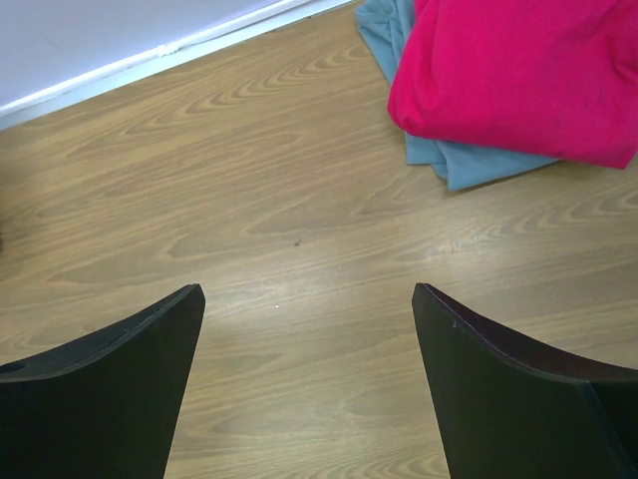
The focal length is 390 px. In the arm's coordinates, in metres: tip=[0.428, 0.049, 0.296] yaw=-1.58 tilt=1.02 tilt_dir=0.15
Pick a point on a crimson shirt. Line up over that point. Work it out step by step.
Crimson shirt: at (519, 75)
Where the gripper would land: (381, 291)
Gap right in the image ≈ 0.127 m
Gap up in the image ≈ 0.173 m
Image right, in the arm's axes = (cos(yaw), sin(yaw)) = (cos(-1.58), sin(-1.58)) = (-0.009, -1.000)
Image up, in the arm's axes = (-sin(yaw), cos(yaw)) = (1.000, -0.009)
Move = gap right × image right + gap up × image up = 0.127 × (-0.009, -1.000) + 0.173 × (1.000, -0.009) = (0.172, -0.129) m
Goal = tip + move = (0.428, 0.049) + (0.172, -0.129) = (0.600, -0.080) m
Distance to move = √(0.172² + (-0.129)²) = 0.215 m
Lined up already (within 0.02 m)? 0.215 ≥ 0.02, so no
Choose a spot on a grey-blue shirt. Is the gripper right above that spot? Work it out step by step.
Grey-blue shirt: at (469, 165)
Where the gripper would land: (381, 291)
Gap right in the image ≈ 0.091 m
Gap up in the image ≈ 0.119 m
Image right, in the arm's axes = (cos(yaw), sin(yaw)) = (cos(-1.58), sin(-1.58)) = (-0.009, -1.000)
Image up, in the arm's axes = (-sin(yaw), cos(yaw)) = (1.000, -0.009)
Move = gap right × image right + gap up × image up = 0.091 × (-0.009, -1.000) + 0.119 × (1.000, -0.009) = (0.118, -0.092) m
Goal = tip + move = (0.428, 0.049) + (0.118, -0.092) = (0.546, -0.043) m
Distance to move = √(0.118² + (-0.092)²) = 0.150 m
Lined up (within 0.02 m)? 0.150 ≥ 0.02, so no
